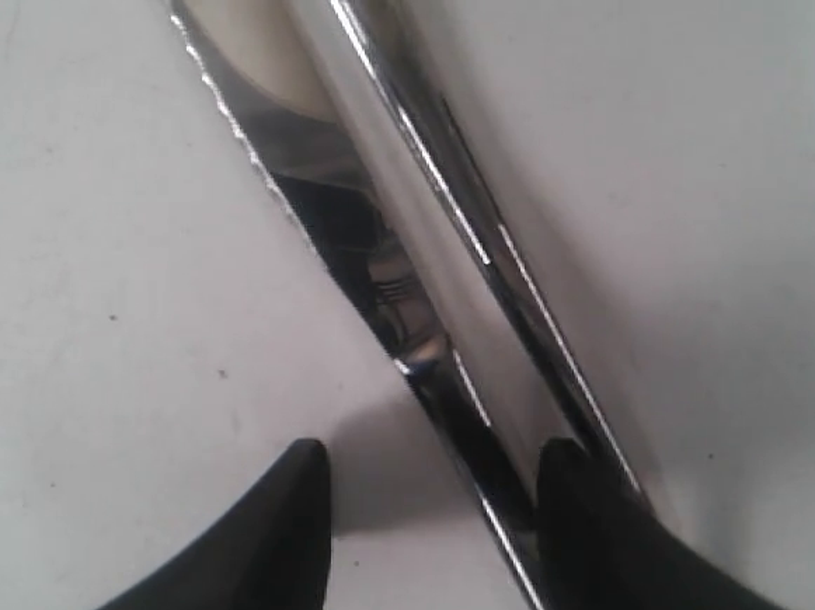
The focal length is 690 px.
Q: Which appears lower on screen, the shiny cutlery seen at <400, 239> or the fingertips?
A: The fingertips
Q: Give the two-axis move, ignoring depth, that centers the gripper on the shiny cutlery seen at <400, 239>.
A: Left: 0.006 metres, up: 0.040 metres
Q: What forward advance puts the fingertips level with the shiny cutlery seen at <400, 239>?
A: 0.019 metres
